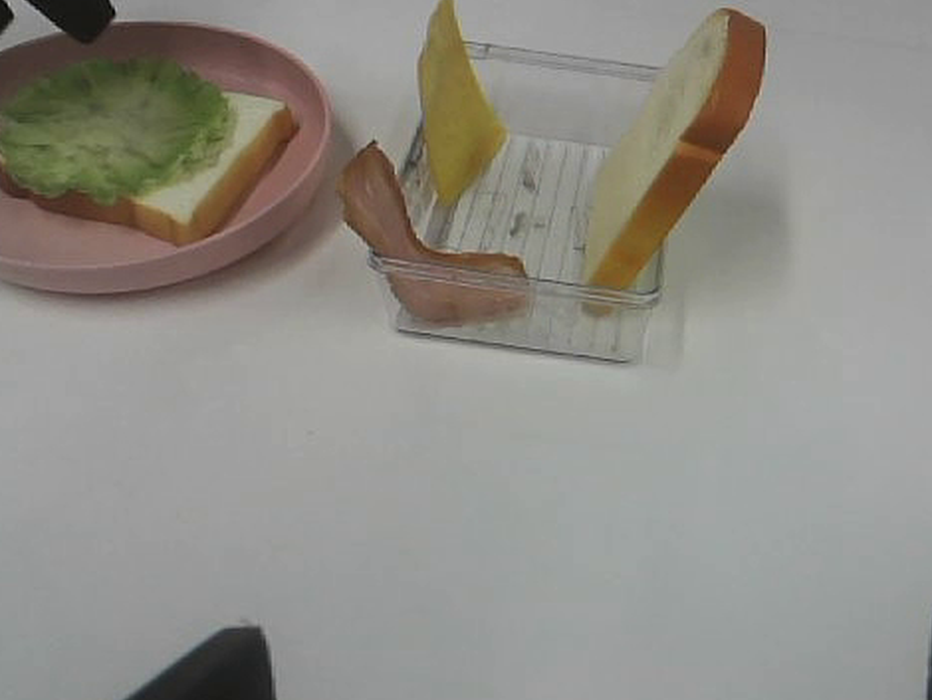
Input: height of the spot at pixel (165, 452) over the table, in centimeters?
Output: Its height is 0 cm.
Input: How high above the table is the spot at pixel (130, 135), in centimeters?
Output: It's 3 cm up.
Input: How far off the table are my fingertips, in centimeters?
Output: I'd estimate 23 cm.
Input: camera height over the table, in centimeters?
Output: It's 35 cm up.
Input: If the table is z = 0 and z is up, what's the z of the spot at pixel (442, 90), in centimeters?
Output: It's 6 cm up.
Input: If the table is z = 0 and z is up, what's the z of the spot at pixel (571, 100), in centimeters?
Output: It's 2 cm up.
